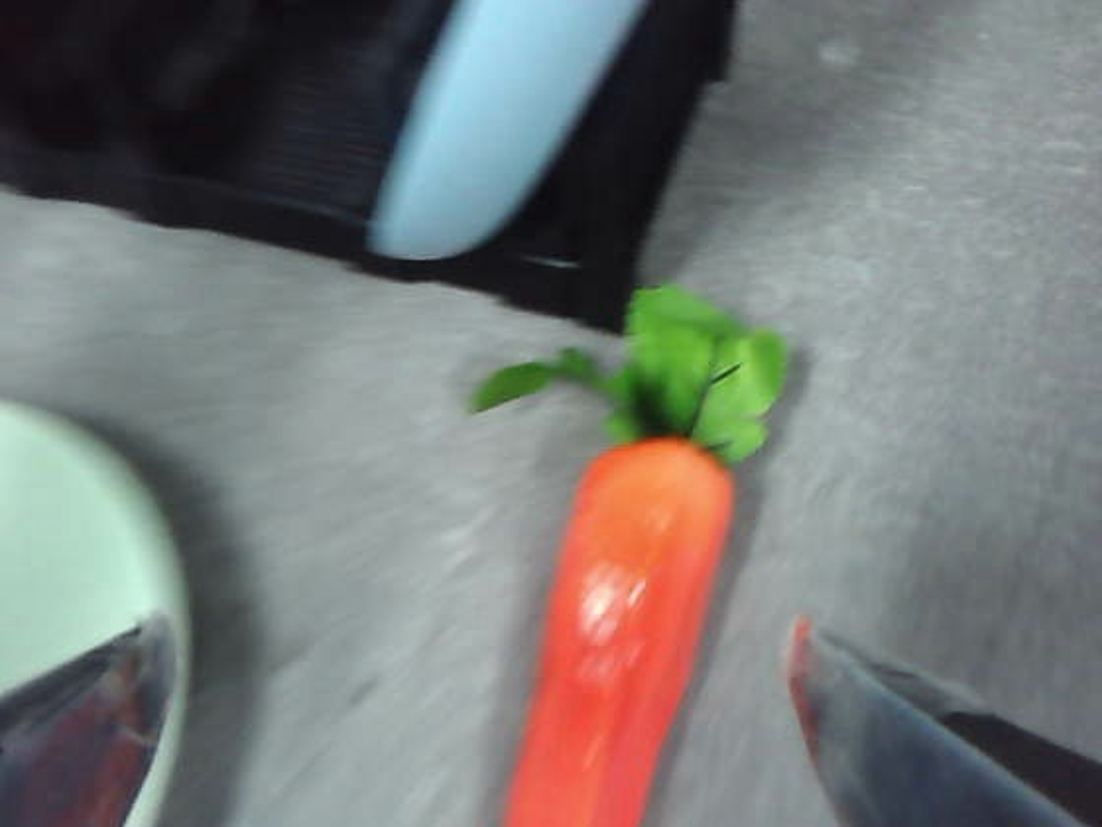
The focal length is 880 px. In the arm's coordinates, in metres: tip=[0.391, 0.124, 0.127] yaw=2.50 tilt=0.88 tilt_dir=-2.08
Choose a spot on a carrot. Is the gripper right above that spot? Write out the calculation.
Carrot: pixel (628, 652)
Spot straight below the gripper: (535, 744)
Offset right in the picture: about 0.021 m
Offset up in the picture: about 0.018 m
Picture right, in the arm's axes = (cos(yaw), sin(yaw)) = (cos(2.50), sin(2.50)) = (-0.801, 0.598)
Picture up, in the arm's axes = (-sin(yaw), cos(yaw)) = (-0.598, -0.801)
Move = offset right * picture right + offset up * picture up = 0.021 * (-0.801, 0.598) + 0.018 * (-0.598, -0.801) = (-0.028, -0.002) m
Target = tip + move = (0.391, 0.124) + (-0.028, -0.002) = (0.363, 0.122) m
Distance to move = sqrt((-0.028)^2 + (-0.002)^2) = 0.028 m
Lined up (within 0.02 m)? 0.028 >= 0.02, so no
